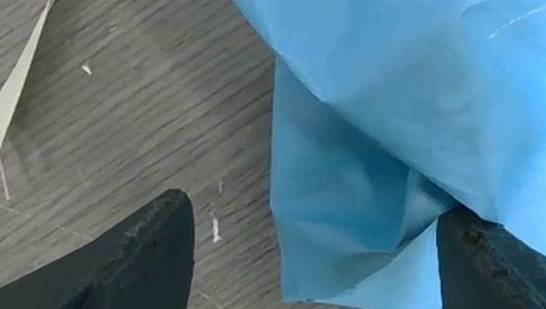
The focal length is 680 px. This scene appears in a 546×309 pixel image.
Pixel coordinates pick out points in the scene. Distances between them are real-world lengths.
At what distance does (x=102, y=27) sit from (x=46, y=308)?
12.0 centimetres

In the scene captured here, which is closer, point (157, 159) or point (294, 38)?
point (294, 38)

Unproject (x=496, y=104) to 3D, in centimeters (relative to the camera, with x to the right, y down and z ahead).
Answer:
(4.1, -0.9, 12.1)

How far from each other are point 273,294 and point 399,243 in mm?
63

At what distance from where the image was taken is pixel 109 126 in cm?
19.4

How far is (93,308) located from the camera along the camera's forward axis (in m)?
0.090

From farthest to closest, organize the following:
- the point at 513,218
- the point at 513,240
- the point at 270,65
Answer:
1. the point at 270,65
2. the point at 513,218
3. the point at 513,240

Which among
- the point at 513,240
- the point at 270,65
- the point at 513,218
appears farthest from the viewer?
the point at 270,65

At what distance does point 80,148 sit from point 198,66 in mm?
40

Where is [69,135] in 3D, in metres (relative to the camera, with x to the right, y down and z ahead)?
(-0.057, -0.005, 0.195)

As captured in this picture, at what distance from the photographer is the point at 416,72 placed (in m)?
0.118

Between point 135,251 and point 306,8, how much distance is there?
4.9 cm

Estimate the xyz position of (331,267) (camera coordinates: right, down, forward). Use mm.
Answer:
(13, 24, 147)

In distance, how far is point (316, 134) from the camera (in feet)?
0.447

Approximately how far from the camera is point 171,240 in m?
0.132

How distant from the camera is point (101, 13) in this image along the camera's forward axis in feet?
0.628

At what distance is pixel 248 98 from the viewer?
0.190 metres

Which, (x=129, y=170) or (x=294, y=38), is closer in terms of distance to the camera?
(x=294, y=38)

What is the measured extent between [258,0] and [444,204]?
55mm

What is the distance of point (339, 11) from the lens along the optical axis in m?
0.116

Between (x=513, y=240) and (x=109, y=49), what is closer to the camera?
(x=513, y=240)

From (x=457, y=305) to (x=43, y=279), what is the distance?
0.070m

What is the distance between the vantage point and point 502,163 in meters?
0.126
